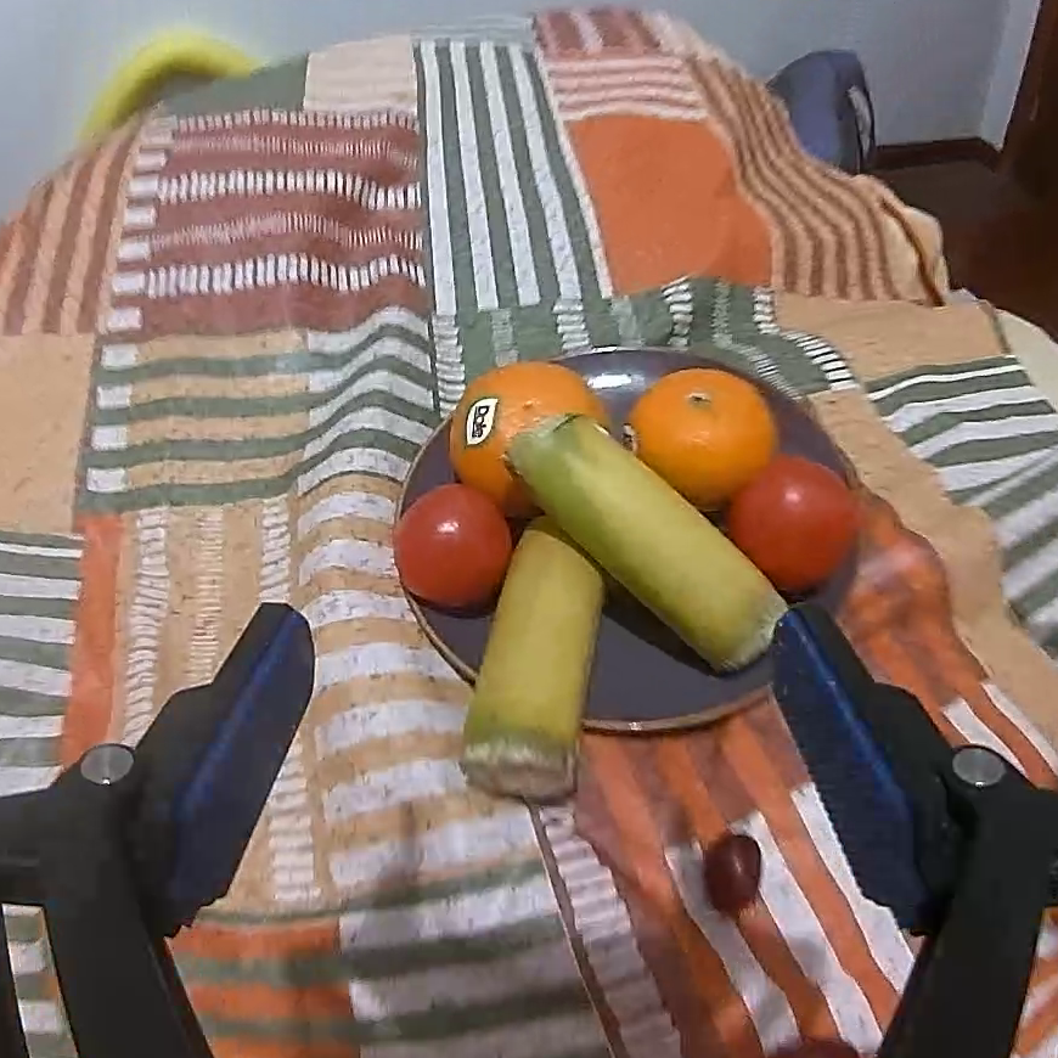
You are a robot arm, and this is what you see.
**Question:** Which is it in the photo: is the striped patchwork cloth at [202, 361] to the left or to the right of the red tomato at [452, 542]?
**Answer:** Left

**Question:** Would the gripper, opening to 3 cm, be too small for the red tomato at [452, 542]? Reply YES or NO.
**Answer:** YES

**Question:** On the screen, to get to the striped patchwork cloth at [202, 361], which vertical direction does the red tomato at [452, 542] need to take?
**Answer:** Up

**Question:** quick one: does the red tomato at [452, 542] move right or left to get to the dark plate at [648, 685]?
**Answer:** Right

